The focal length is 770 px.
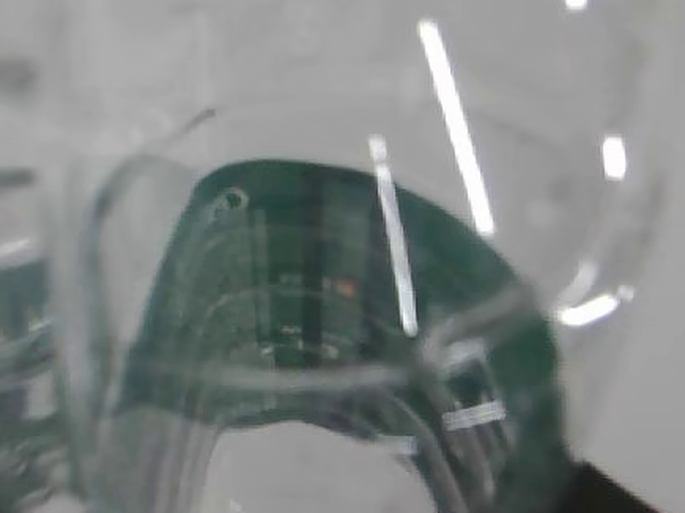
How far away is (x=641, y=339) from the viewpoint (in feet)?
0.883

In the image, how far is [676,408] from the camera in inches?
10.19

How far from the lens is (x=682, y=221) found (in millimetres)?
264

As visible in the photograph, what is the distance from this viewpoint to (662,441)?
0.856ft

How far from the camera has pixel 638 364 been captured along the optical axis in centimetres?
26.8
